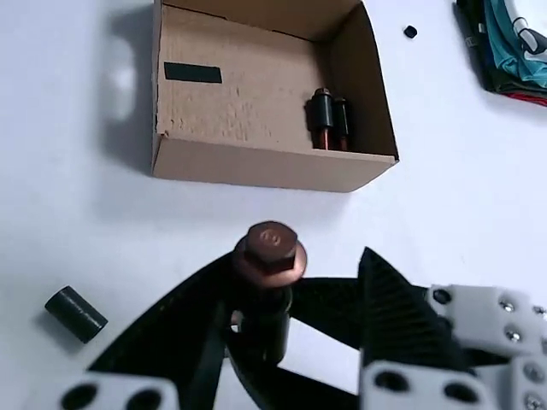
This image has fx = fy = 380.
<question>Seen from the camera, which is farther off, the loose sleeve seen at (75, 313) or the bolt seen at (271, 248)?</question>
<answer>the loose sleeve</answer>
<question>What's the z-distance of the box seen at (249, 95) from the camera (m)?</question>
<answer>0.366 m</answer>
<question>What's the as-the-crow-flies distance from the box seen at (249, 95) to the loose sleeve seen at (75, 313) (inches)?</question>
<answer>9.3 in</answer>
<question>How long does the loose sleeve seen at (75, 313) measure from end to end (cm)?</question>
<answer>3.5 cm</answer>
